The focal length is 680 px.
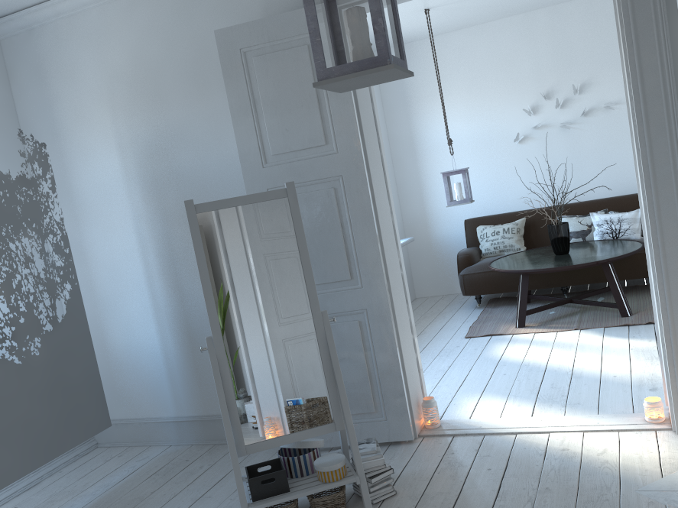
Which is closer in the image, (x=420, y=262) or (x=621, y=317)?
(x=621, y=317)

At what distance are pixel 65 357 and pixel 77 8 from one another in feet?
6.73

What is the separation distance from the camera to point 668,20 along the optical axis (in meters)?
2.95

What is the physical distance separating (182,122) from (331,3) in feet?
7.74

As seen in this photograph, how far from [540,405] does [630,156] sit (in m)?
3.83

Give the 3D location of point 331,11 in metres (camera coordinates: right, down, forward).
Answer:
(-0.02, -0.64, 1.78)

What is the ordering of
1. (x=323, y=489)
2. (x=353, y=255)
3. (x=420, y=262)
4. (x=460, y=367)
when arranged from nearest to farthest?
(x=323, y=489) < (x=353, y=255) < (x=460, y=367) < (x=420, y=262)

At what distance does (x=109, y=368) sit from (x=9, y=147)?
155 centimetres

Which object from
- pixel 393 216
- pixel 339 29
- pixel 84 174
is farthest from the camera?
pixel 84 174

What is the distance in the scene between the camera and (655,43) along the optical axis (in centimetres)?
294

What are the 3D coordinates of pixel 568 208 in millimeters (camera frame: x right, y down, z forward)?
(2312, -462, 6798)

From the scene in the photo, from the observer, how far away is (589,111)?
6793 mm

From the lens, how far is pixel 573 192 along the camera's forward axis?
6.97 m

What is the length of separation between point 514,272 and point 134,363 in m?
3.02

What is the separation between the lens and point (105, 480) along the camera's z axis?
156 inches

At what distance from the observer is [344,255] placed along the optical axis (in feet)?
11.8

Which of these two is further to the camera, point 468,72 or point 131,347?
point 468,72

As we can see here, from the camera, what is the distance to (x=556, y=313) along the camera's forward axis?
587cm

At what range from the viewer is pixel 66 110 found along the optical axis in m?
4.26

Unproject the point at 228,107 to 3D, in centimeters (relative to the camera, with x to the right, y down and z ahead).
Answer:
(-62, -82, 384)

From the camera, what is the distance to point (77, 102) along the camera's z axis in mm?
4221

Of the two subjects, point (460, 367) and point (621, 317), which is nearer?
point (460, 367)

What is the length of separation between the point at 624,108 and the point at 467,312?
2557 mm
